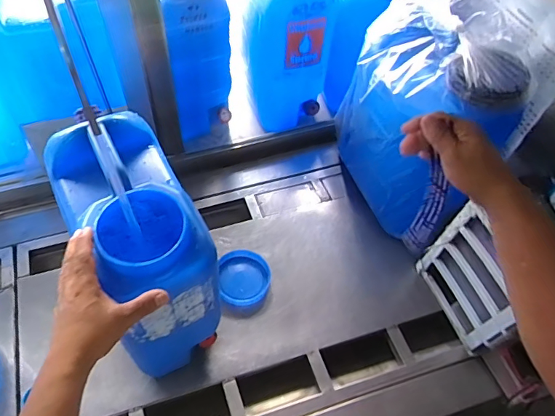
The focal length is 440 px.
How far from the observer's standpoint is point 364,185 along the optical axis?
0.98m

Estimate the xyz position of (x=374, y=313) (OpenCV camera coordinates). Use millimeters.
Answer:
(193, 213, 892)

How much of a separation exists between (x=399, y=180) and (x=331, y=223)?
0.21m

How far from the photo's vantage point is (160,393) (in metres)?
0.78

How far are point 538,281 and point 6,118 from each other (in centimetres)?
98.3

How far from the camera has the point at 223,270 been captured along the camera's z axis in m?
0.91

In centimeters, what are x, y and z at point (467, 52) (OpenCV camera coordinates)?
(30.4, -24.9, 73.1)

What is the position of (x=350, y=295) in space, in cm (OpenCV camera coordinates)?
(14.9, 18.1, 91.3)

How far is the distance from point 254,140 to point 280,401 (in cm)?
64.6

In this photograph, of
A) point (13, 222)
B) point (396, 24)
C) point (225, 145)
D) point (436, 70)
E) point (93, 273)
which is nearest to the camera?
point (93, 273)

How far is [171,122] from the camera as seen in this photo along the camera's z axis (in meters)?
0.97

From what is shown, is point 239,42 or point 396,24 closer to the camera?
point 396,24

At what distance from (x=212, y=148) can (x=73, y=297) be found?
28.49 inches

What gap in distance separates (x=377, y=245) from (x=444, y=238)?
0.537 ft

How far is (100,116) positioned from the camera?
0.62 metres

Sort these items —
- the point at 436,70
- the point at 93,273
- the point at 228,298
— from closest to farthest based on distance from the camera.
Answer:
the point at 93,273
the point at 436,70
the point at 228,298

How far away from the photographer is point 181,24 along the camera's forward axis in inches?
33.92

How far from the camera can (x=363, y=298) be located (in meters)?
0.92

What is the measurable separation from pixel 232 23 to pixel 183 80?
246 millimetres

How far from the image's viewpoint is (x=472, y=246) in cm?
79.2

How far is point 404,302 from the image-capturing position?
36.31 inches

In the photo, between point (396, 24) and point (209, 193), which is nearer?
point (396, 24)

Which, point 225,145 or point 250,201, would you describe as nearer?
point 250,201
